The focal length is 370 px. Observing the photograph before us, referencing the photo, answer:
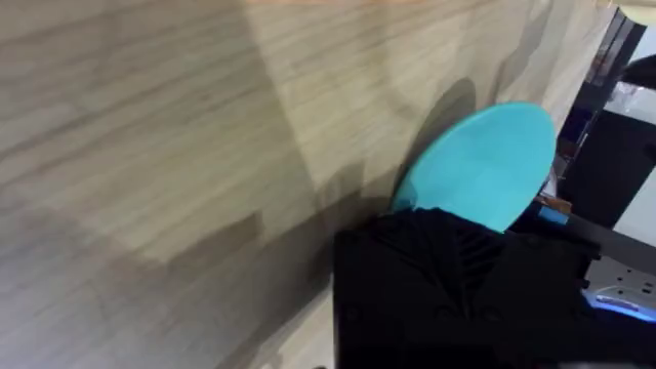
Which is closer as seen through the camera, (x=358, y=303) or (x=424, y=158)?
(x=358, y=303)

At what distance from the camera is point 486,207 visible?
21.7 centimetres

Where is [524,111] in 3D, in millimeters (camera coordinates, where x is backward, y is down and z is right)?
(-188, -39, 100)

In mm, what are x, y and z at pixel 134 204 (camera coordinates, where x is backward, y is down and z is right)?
(-77, 3, -39)

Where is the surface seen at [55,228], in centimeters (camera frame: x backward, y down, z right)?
(-6.7, 0.7, -4.8)

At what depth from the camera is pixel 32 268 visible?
0.217ft

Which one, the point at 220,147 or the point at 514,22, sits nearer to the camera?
the point at 220,147

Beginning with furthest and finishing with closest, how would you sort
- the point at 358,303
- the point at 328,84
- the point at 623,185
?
1. the point at 623,185
2. the point at 358,303
3. the point at 328,84

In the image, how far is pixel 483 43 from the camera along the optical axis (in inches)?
8.15

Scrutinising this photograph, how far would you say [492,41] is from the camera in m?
0.22

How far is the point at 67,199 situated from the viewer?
0.07m

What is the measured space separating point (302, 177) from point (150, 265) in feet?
0.17

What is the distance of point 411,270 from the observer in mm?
145

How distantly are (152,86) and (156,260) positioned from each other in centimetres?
4.1

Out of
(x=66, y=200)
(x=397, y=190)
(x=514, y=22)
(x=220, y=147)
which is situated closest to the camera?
(x=66, y=200)

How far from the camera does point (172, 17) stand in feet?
0.22

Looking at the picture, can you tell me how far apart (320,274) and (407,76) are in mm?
91

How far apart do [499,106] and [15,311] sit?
0.19 meters

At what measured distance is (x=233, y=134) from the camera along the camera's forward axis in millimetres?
90

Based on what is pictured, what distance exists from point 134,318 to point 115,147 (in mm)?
45

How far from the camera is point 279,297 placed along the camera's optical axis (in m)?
0.14

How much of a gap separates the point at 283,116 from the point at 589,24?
0.61 metres

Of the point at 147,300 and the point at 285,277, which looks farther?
the point at 285,277
